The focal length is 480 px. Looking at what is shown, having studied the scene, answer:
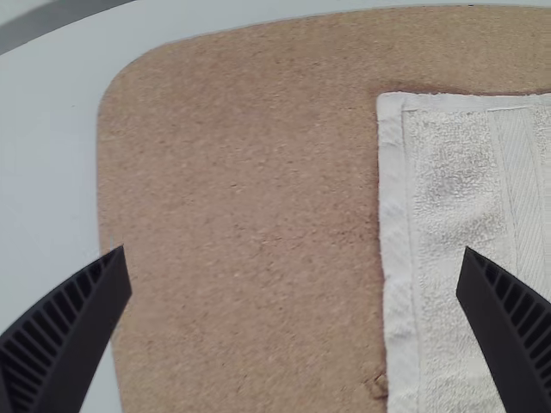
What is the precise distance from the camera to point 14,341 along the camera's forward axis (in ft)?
0.251

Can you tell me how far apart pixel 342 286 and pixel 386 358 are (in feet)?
0.123

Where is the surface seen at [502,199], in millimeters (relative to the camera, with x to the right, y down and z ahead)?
(99, -8, 209)

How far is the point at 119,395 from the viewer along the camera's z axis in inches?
7.64

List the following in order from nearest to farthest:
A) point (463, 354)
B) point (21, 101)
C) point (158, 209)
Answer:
point (463, 354) < point (158, 209) < point (21, 101)

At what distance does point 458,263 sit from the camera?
202mm

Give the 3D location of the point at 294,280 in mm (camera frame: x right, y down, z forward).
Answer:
(-1, 28, 204)

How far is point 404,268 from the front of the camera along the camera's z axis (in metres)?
0.203

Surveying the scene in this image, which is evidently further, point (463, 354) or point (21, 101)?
point (21, 101)

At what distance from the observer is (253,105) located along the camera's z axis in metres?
0.226

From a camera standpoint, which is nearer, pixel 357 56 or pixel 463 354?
pixel 463 354

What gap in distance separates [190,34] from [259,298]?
14.7cm

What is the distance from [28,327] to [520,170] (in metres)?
0.217

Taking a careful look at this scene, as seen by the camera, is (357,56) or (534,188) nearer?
(534,188)

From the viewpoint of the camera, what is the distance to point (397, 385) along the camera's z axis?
0.622 feet

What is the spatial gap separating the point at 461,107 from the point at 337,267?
10.2cm

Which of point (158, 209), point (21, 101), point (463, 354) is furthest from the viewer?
point (21, 101)

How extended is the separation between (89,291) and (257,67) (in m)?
0.159

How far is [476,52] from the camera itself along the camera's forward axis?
231 millimetres

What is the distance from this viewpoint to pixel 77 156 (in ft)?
0.736

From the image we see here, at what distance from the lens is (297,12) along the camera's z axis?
0.242 m

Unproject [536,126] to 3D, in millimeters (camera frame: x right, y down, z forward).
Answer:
(127, -47, 218)
